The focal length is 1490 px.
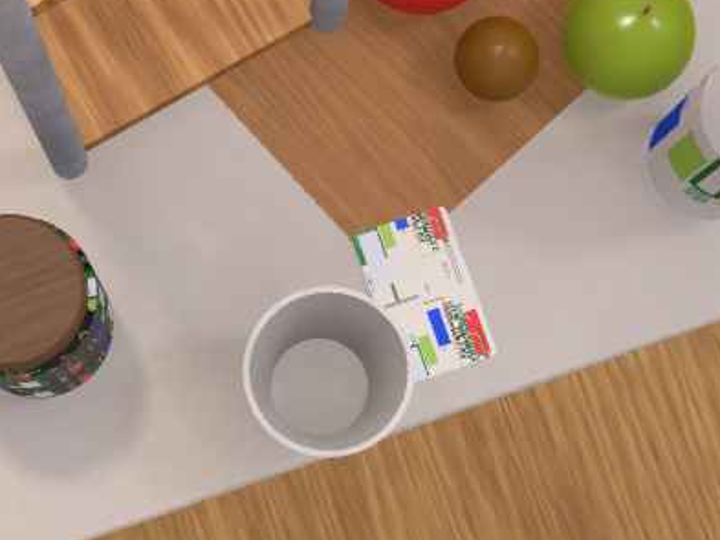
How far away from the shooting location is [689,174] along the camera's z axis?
754 millimetres

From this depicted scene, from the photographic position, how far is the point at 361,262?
0.80 m

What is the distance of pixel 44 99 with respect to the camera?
65.3cm

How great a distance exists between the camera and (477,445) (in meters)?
1.56

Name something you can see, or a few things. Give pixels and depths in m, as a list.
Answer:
- jar (21, 306): 0.658 m
- ball (497, 59): 0.778 m

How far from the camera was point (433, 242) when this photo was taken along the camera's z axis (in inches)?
31.64

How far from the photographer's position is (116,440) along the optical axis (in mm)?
773

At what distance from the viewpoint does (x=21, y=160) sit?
79.4cm
